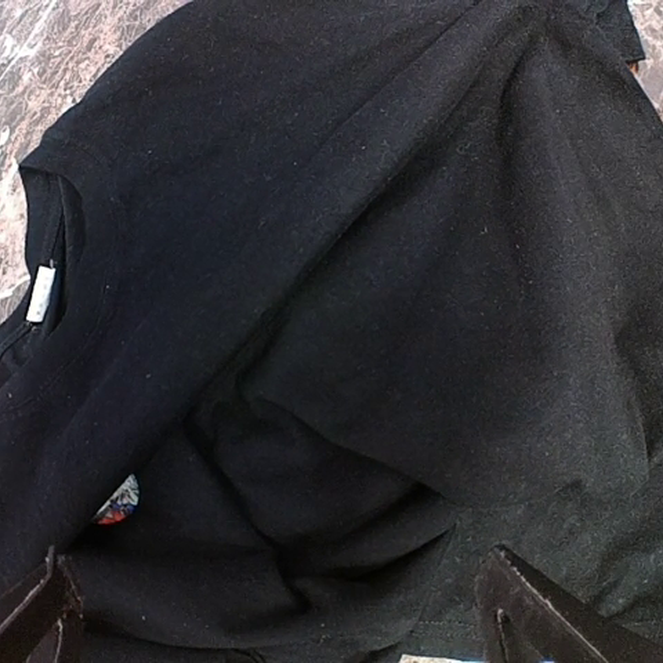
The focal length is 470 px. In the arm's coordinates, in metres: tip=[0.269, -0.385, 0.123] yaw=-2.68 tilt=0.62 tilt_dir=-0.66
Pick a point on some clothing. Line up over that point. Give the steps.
Clothing: at (384, 316)
Going straight down, the gripper lands at: (341, 506)
Error right in the picture ~ 0.017 m
Error up in the picture ~ 0.068 m
Picture right, in the arm's axes = (cos(yaw), sin(yaw)) = (cos(-2.68), sin(-2.68)) = (-0.895, -0.445)
Picture up, in the arm's axes = (-sin(yaw), cos(yaw)) = (0.445, -0.895)
Move = error right * picture right + error up * picture up = 0.017 * (-0.895, -0.445) + 0.068 * (0.445, -0.895) = (0.015, -0.068) m
Target = tip + move = (0.269, -0.385) + (0.015, -0.068) = (0.284, -0.453) m
Distance to move = sqrt(0.015**2 + (-0.068)**2) = 0.070 m
Lined up to begin with (within 0.02 m)? 0.070 >= 0.02, so no
